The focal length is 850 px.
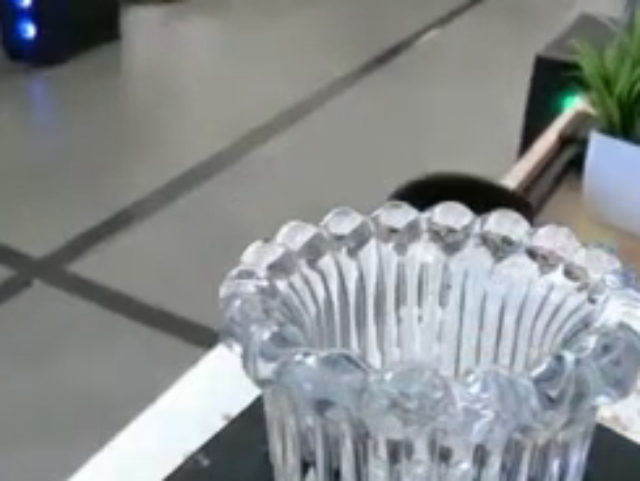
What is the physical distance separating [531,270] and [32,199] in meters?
2.513

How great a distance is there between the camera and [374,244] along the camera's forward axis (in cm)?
9.4

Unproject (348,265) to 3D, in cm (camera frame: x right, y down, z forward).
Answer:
(0.3, 0.3, 9.4)

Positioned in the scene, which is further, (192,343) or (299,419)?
(192,343)

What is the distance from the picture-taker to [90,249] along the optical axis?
2.233m

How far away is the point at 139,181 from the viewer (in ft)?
8.426

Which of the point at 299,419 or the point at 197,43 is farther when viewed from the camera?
the point at 197,43

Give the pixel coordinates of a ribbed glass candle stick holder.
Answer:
(437, 424)

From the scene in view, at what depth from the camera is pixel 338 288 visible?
0.307 ft

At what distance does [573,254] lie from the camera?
8.9 centimetres

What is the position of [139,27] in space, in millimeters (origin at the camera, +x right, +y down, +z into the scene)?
(-797, -937, 3832)

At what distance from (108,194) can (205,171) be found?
1.032 feet

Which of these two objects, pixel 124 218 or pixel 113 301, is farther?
pixel 124 218

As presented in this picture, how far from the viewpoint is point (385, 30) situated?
3.872 metres

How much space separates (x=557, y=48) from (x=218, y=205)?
102.0 cm

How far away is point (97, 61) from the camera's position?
3458mm

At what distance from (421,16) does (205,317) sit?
2.542 metres

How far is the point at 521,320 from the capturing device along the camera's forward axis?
9.1 cm
